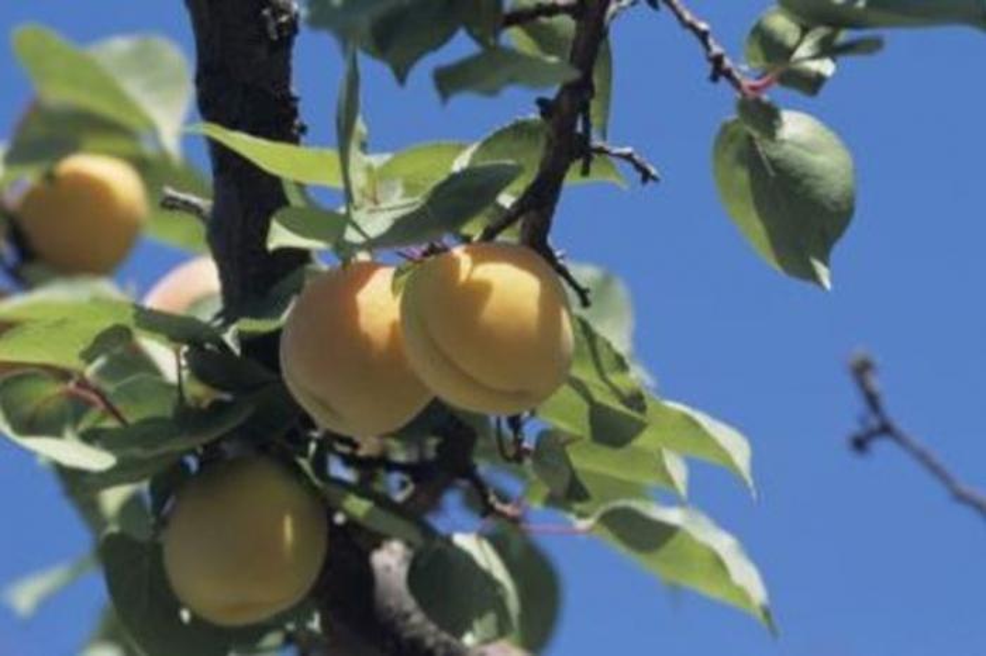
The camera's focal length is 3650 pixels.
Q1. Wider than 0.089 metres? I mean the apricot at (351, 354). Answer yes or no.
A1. no

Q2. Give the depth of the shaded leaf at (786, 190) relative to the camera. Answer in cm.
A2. 97.9 centimetres

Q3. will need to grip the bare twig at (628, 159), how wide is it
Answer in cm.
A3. 0.4 centimetres

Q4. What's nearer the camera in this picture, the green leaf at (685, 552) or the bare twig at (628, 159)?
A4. the bare twig

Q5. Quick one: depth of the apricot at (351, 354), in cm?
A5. 95.1 centimetres

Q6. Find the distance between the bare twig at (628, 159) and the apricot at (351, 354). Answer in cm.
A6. 9.2 centimetres

